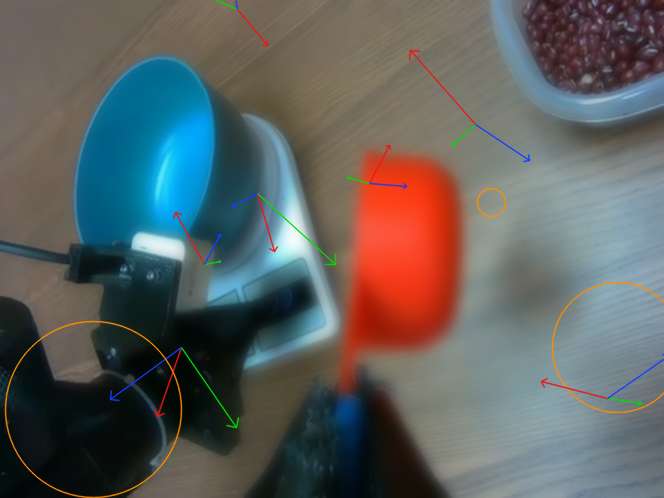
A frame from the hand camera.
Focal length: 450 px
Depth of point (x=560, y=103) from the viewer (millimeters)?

206 millimeters

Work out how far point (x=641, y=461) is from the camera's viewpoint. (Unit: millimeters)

228 millimeters

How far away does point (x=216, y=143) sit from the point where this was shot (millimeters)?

293 millimeters

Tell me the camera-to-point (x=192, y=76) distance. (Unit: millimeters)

323 millimeters

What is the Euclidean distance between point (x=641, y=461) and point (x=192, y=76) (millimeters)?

365 millimeters

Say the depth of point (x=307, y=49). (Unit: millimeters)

400 millimeters

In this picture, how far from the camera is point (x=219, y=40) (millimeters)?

470 millimeters

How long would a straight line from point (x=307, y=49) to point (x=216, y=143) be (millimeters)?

162 millimeters

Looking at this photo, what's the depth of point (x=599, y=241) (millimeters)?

252 millimeters

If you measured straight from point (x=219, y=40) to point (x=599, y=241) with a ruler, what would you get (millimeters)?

407 millimeters

